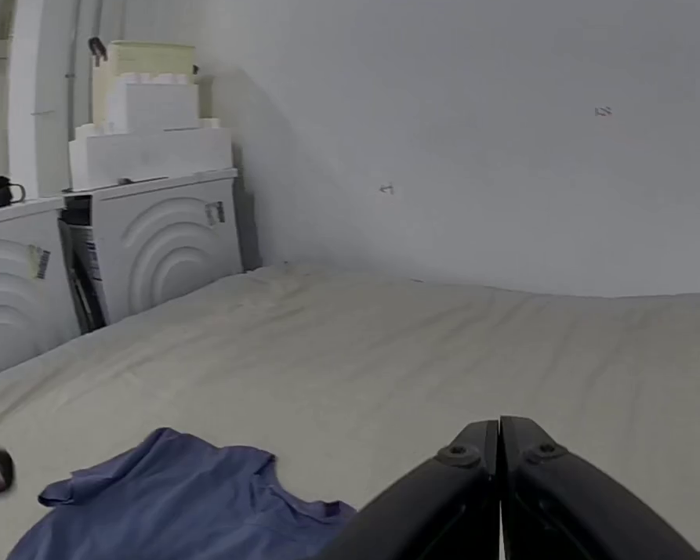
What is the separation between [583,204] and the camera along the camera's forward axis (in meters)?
0.988

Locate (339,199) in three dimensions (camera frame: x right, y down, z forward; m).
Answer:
(-0.039, -0.262, 1.473)

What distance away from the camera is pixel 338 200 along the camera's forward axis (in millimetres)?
1478

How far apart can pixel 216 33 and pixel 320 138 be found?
2.525ft

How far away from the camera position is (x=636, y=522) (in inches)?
2.17

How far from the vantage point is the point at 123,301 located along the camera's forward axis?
1309 millimetres

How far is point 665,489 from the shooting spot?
1.205ft

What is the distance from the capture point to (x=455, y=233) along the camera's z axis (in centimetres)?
123.7

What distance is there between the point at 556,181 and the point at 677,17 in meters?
0.529

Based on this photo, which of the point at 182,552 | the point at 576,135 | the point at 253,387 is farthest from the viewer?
the point at 576,135

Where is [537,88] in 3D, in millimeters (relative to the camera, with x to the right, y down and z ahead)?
(452, -487, 980)

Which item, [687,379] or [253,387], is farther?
[253,387]

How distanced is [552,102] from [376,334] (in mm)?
711

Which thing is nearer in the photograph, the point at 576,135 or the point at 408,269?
the point at 576,135

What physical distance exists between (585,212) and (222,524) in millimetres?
1012

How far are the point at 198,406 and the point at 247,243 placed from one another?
118.2cm

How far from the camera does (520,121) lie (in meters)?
1.033

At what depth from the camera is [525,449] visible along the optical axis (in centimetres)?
8.5

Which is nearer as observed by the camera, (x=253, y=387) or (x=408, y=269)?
(x=253, y=387)

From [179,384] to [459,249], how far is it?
0.822 m

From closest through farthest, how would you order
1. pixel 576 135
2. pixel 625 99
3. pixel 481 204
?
1. pixel 625 99
2. pixel 576 135
3. pixel 481 204

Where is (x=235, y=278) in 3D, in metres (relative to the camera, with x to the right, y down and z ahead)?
(-0.372, 0.000, 1.439)

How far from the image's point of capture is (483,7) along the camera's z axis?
100.3 cm
